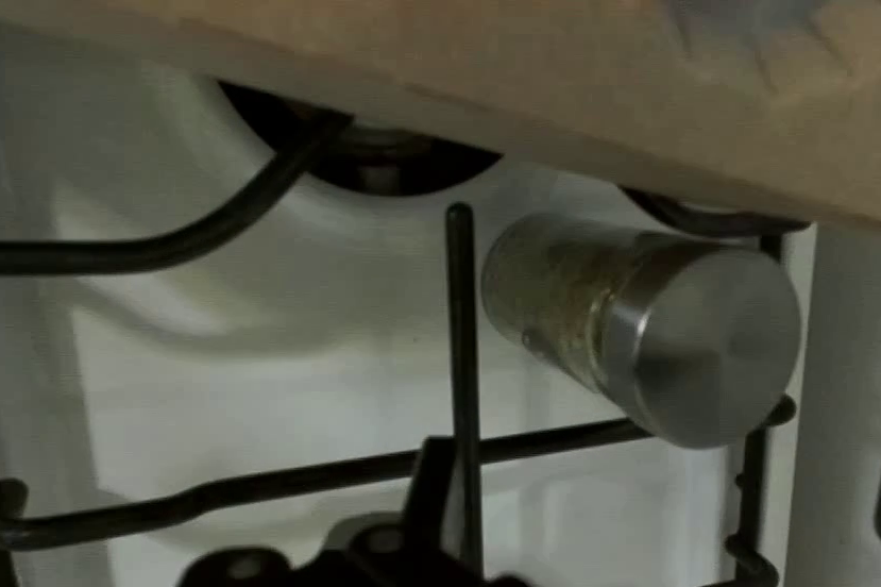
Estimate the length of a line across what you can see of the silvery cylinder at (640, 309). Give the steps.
Real size ~ 4.3 cm
Opposite edges: (624, 413), (653, 230)
Apparent size = sqrt((653 - 624)**2 + (413 - 230)**2) = 185 px
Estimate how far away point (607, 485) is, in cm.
27.7
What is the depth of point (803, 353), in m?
0.323
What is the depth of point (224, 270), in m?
0.214
